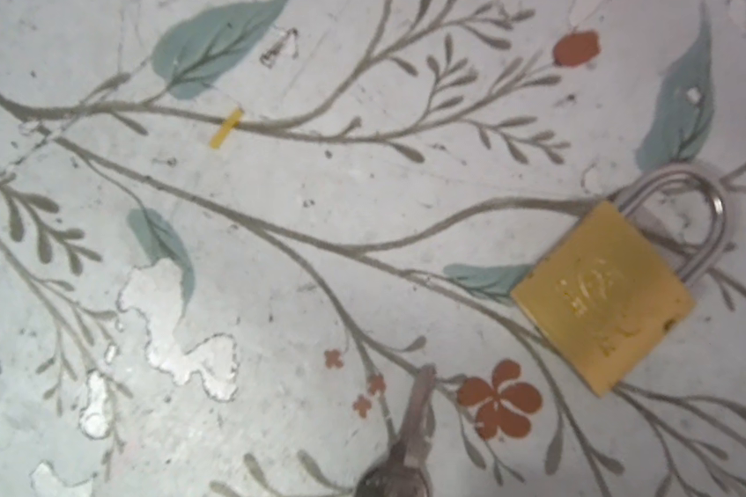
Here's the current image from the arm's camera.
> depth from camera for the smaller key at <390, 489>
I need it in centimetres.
11.7 centimetres
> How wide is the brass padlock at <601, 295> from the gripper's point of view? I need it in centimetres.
2.4 centimetres
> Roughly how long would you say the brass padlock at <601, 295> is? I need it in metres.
0.045 metres
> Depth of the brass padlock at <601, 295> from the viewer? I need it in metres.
0.106 metres
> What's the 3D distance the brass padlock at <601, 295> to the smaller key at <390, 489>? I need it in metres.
0.054 metres
